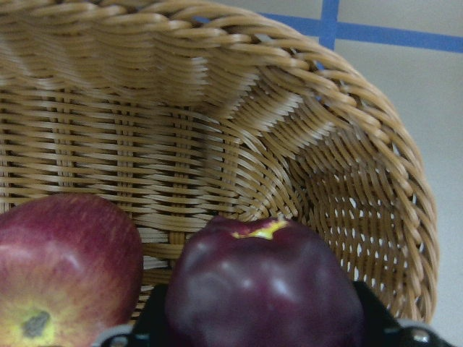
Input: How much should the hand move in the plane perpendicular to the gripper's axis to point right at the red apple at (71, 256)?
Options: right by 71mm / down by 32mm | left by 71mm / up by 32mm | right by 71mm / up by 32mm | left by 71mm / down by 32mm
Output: left by 71mm / up by 32mm
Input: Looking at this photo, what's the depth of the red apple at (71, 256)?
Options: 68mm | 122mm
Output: 122mm
